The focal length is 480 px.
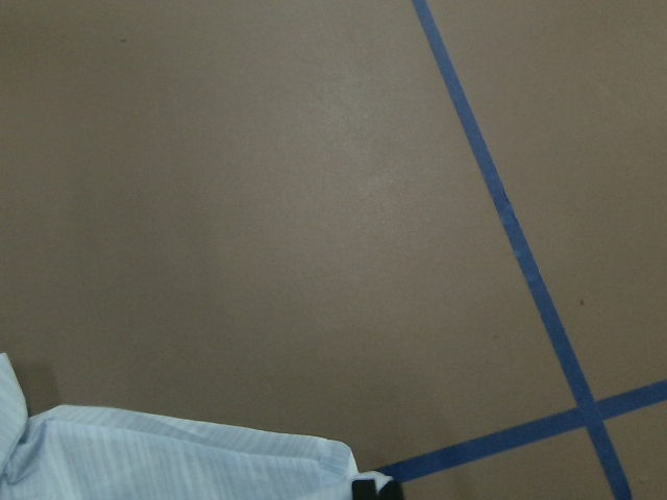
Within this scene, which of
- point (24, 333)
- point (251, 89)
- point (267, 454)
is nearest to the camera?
point (267, 454)

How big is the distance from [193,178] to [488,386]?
217 millimetres

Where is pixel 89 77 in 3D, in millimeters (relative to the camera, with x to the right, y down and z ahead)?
(-172, -120, 337)

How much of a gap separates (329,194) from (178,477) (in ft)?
0.589

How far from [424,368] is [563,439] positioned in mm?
80

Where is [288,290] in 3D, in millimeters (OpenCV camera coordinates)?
(-27, 25, 283)

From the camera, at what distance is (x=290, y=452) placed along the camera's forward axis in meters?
0.251

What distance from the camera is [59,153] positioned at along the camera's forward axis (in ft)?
1.040

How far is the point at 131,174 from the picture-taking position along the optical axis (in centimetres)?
31.1

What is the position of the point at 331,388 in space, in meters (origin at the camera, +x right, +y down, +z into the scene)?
(-0.002, 0.077, 0.264)

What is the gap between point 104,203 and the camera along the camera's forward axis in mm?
304

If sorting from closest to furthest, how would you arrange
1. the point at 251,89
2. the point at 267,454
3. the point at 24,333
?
1. the point at 267,454
2. the point at 24,333
3. the point at 251,89

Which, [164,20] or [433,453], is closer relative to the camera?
[433,453]

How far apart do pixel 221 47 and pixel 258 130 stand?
0.076 metres

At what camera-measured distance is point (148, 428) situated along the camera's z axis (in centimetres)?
25.7

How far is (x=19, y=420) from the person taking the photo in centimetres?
26.0

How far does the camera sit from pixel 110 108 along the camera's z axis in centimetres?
32.8

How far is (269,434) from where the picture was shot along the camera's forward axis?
0.254m

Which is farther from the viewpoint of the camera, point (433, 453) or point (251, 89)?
point (251, 89)

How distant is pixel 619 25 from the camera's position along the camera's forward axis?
1.132 ft

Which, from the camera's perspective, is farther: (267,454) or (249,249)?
(249,249)

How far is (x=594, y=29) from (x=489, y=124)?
0.115 meters

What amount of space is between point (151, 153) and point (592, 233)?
0.282m
